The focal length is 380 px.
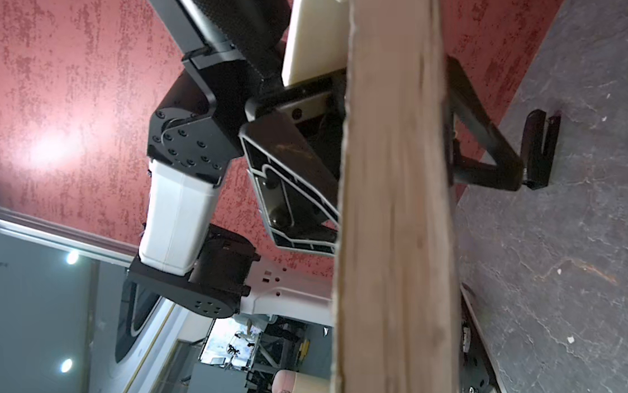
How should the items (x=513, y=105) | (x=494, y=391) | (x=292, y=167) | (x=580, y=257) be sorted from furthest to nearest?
(x=513, y=105) > (x=494, y=391) > (x=580, y=257) > (x=292, y=167)

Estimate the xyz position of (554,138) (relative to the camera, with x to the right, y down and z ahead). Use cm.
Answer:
(33.9, -7.8, 48.3)

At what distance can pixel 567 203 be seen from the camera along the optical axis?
16.55 inches

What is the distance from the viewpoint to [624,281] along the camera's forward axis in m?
0.308

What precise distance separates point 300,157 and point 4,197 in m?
0.908

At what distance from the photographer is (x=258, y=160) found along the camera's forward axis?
0.184 metres

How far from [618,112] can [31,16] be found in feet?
2.884

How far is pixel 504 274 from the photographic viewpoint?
0.503 m

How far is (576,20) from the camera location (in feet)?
1.732

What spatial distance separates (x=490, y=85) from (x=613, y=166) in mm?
368

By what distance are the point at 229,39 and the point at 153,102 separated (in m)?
0.565

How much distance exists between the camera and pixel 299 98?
206 millimetres

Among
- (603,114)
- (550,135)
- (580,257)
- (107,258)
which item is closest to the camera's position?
(580,257)

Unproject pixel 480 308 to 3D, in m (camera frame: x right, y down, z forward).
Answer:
(0.258, 0.163, 0.532)

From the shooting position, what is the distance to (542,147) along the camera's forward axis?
48.3cm

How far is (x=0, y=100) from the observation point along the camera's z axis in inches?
31.33

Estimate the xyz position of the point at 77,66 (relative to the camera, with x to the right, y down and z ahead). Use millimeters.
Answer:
(-386, -200, 760)

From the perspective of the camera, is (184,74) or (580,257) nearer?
(184,74)

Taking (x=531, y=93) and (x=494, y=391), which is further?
(x=531, y=93)

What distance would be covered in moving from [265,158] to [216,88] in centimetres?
12.3

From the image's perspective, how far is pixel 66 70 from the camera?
0.764 meters

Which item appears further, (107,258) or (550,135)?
(107,258)

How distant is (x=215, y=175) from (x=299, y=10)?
0.578ft
